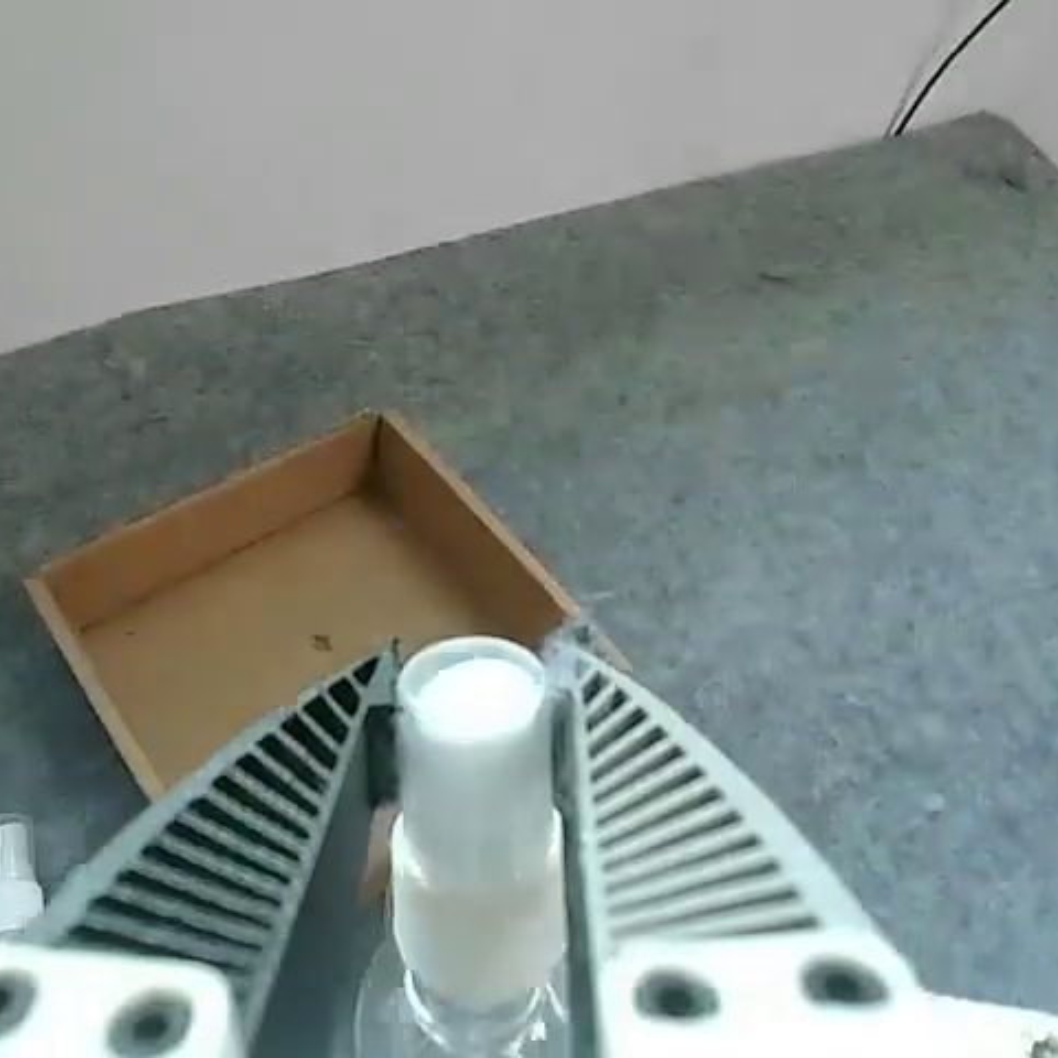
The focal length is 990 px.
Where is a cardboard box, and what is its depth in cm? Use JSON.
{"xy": [210, 607], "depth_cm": 38.7}
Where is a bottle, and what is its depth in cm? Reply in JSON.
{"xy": [466, 979], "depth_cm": 13.1}
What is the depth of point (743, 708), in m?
0.376
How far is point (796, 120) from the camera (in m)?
0.595
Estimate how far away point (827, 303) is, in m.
0.530
